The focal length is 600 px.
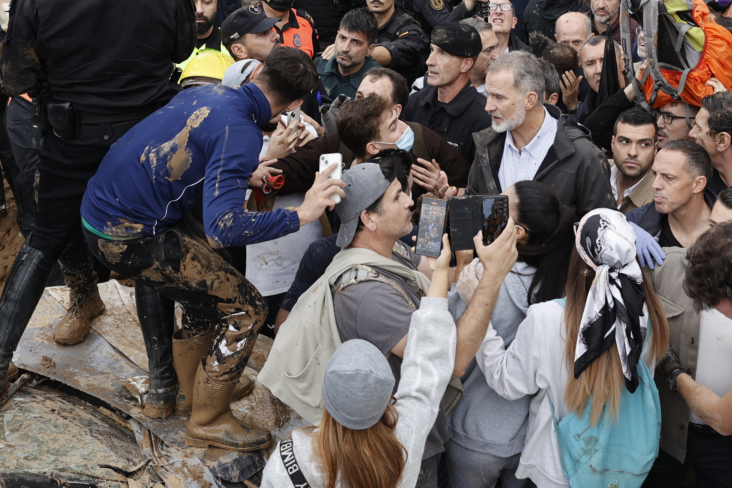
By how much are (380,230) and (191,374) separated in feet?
4.21

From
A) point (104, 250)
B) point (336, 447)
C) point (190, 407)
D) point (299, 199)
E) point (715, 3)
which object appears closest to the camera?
point (336, 447)

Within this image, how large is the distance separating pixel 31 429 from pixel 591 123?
403 centimetres

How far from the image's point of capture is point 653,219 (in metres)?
3.12

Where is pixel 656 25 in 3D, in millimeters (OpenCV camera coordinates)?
(1809, -1359, 3701)

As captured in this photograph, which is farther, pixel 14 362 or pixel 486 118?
pixel 486 118

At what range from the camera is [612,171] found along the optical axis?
411cm

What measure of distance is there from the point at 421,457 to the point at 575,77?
4.08 meters

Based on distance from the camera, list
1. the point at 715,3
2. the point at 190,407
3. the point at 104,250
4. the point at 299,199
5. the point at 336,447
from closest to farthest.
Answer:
the point at 336,447, the point at 104,250, the point at 190,407, the point at 299,199, the point at 715,3

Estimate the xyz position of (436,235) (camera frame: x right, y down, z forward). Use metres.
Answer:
(0.27, -0.03, 2.31)

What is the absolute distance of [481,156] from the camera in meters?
3.52

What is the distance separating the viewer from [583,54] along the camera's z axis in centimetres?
485

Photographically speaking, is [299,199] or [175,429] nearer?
[175,429]

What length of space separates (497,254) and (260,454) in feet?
5.27

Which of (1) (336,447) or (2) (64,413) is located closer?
(1) (336,447)

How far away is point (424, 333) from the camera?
194 centimetres

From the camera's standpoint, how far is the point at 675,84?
12.4ft

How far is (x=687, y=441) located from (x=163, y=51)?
2.96 meters

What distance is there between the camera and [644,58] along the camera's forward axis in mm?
3918

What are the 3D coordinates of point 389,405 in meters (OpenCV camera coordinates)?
(0.07, 0.48, 1.78)

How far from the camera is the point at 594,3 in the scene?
5566 millimetres

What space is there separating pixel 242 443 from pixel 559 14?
17.6 feet

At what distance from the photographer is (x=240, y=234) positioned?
236cm
